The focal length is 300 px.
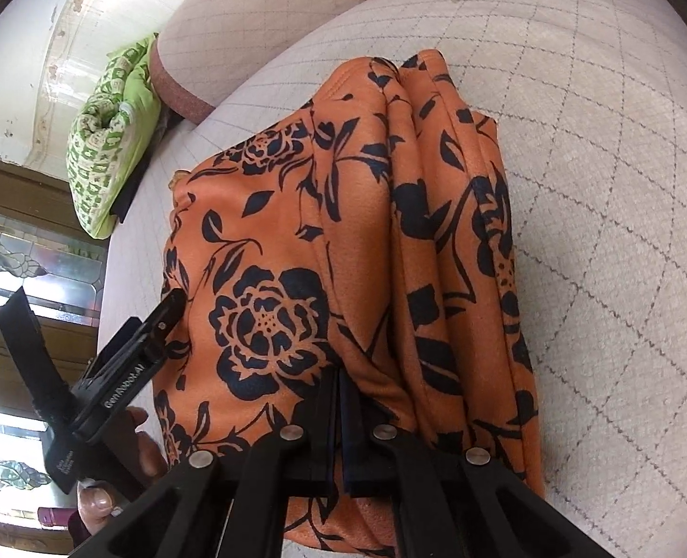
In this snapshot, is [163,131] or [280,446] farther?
[163,131]

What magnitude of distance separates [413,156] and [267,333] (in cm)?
10.1

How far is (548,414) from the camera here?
3.29 inches

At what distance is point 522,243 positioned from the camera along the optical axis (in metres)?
0.109

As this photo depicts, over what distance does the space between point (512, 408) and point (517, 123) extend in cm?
13.5

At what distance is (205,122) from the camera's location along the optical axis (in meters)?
0.439

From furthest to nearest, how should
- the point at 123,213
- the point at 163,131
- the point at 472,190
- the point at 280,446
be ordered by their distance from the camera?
the point at 123,213 > the point at 163,131 > the point at 472,190 > the point at 280,446

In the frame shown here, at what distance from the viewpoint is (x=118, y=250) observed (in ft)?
1.961

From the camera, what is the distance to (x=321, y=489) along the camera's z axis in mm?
62

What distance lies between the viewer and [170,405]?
0.157m

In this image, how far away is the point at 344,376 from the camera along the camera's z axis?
10.5 centimetres

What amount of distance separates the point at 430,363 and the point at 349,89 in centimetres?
14.5

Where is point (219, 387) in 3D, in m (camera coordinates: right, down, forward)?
(-0.066, 0.057, 0.139)

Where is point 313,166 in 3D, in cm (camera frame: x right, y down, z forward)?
(-1.6, -6.0, 14.8)

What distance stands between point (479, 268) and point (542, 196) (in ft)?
0.201

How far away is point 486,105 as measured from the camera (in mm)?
131

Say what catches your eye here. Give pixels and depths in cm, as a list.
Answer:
- orange garment (333, 246): 10.6 cm

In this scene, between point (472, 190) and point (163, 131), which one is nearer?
point (472, 190)
